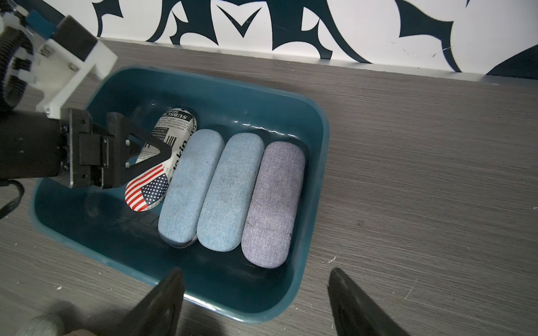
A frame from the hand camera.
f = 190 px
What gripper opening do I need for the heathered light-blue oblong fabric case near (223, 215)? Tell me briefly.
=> Around 5.6 cm across.
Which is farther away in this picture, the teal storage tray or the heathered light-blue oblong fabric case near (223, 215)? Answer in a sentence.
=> The teal storage tray sits farther back.
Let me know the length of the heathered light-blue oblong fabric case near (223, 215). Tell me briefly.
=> Somewhere around 15.0 cm.
